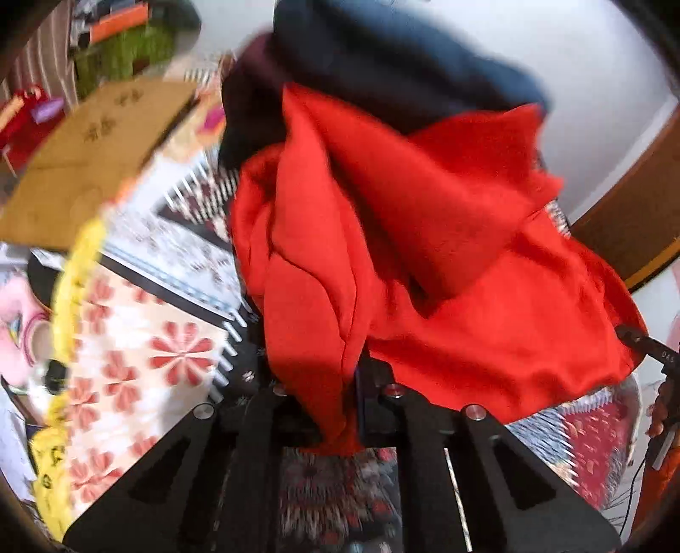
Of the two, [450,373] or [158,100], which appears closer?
[450,373]

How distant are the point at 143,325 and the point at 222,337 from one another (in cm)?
5.4

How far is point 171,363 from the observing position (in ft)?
0.41

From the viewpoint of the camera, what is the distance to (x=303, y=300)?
0.304 ft

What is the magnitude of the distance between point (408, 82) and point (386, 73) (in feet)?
0.06

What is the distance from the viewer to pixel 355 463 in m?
0.12

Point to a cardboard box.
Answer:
(97, 157)

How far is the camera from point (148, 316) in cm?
12.9

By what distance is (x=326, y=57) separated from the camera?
119mm

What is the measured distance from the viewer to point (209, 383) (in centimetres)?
13.1

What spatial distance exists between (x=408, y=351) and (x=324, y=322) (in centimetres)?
6.5

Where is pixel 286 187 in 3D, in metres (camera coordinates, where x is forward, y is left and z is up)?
(0.103, 0.022, 0.037)

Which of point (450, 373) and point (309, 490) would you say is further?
point (450, 373)

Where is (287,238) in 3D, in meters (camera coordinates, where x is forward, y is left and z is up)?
(0.098, 0.020, 0.014)

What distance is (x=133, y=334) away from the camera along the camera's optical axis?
122 millimetres

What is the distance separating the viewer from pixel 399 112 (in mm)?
159

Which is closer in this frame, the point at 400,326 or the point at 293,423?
the point at 293,423

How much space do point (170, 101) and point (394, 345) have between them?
641mm

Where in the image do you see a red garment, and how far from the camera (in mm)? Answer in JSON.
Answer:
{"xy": [446, 263], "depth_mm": 125}
